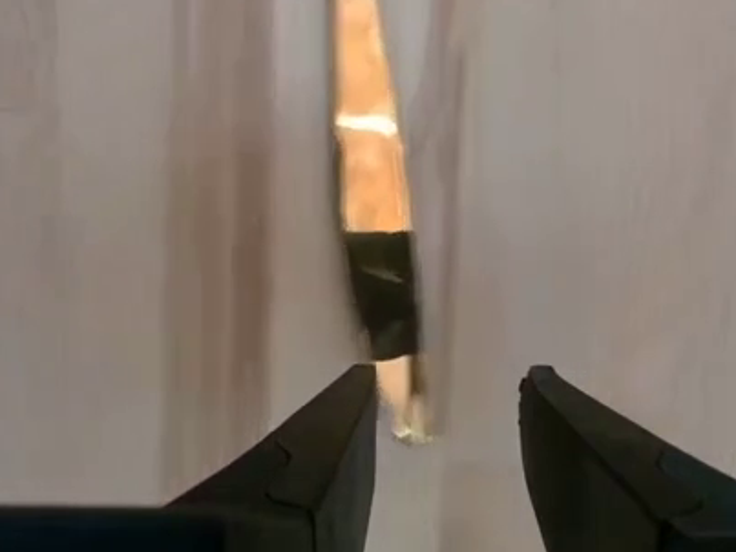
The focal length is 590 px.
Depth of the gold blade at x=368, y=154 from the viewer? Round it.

14 cm

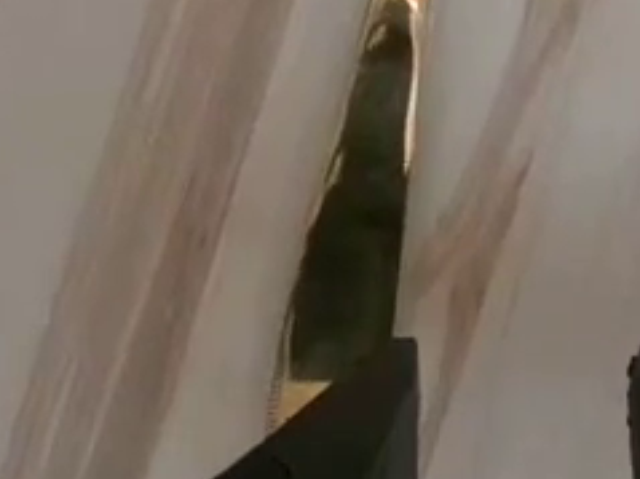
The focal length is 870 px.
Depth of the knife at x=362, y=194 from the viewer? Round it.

15 cm

